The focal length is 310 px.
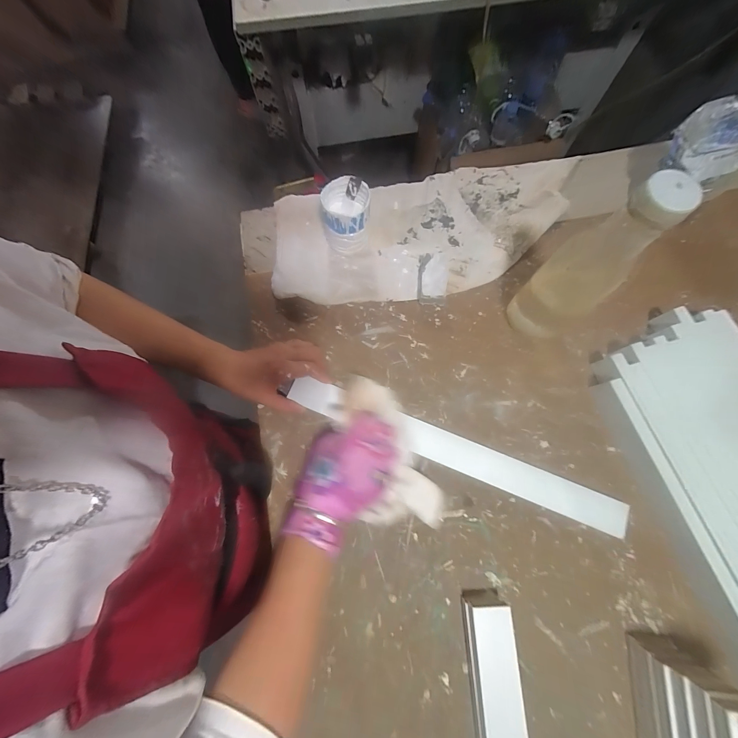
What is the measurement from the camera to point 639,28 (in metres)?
1.01

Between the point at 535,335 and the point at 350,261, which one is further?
the point at 350,261

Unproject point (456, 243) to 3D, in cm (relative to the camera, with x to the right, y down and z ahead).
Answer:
(13.5, -19.4, 48.1)

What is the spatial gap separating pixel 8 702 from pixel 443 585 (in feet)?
1.16

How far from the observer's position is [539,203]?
1.632 feet

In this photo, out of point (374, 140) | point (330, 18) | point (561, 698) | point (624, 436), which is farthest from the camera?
point (374, 140)

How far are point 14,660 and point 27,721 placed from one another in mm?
23

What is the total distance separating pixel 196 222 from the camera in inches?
71.86

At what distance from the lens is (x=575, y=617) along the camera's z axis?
354 mm

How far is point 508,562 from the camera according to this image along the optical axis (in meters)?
0.37

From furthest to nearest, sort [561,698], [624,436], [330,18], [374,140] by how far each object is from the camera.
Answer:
1. [374,140]
2. [330,18]
3. [624,436]
4. [561,698]

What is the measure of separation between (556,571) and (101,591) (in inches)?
16.97

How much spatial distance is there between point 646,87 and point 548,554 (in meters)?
1.45

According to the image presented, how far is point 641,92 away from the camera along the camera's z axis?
3.324ft

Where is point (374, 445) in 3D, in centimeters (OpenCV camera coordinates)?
(0.6, 8.2, 33.3)

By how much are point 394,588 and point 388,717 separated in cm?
12.2

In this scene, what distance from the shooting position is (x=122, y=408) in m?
0.21

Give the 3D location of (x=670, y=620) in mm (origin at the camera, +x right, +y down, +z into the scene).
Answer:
(341, 284, 352)

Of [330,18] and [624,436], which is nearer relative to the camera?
[624,436]

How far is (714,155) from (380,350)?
0.49m

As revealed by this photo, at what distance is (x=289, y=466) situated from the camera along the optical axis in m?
0.40

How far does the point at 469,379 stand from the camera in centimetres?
42.7
